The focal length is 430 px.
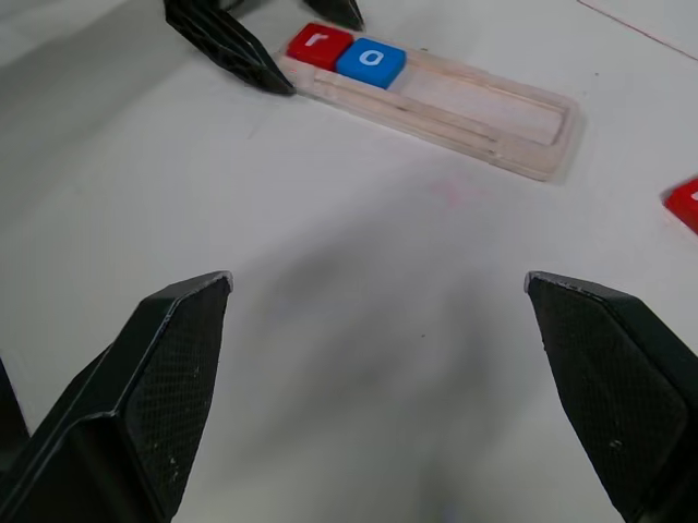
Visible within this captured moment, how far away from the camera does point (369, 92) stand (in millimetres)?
238

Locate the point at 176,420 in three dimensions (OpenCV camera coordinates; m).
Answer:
(-0.027, 0.026, 0.070)

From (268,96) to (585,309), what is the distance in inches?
8.27

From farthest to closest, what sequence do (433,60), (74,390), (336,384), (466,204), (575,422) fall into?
(433,60) > (466,204) > (336,384) > (575,422) > (74,390)

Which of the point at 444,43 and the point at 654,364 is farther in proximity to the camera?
the point at 444,43

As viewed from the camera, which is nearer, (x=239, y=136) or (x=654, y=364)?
(x=654, y=364)

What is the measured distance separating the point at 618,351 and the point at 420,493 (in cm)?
8.9

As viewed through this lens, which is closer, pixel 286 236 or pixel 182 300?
pixel 182 300

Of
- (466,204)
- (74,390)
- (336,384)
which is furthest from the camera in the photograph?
(466,204)

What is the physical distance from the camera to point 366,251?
18.3 cm

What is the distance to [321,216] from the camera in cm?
19.4

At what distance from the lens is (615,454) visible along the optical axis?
7.0 centimetres

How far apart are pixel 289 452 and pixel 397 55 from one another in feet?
0.70

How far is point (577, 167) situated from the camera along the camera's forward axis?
8.12 inches

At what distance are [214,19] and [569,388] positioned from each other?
0.24m

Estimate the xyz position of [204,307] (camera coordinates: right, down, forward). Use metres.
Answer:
(-0.027, 0.009, 0.085)

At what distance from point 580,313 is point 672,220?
0.496ft

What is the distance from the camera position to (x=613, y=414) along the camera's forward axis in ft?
0.23

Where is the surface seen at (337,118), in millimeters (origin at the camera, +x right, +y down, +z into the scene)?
(-3, -77, 230)

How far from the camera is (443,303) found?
16.8 centimetres

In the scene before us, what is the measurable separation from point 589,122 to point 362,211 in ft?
0.43

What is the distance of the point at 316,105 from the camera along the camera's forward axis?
0.24 meters

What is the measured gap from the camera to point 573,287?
84mm
